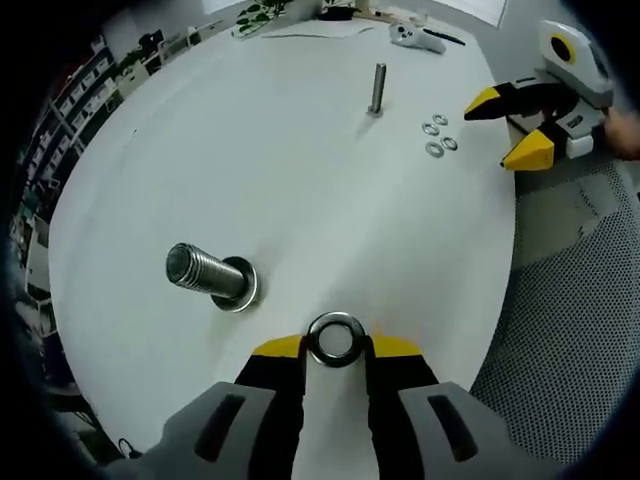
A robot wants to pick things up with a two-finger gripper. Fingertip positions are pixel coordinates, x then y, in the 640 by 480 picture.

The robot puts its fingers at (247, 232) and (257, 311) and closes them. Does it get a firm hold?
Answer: No

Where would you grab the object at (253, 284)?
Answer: [[204, 334], [221, 221]]

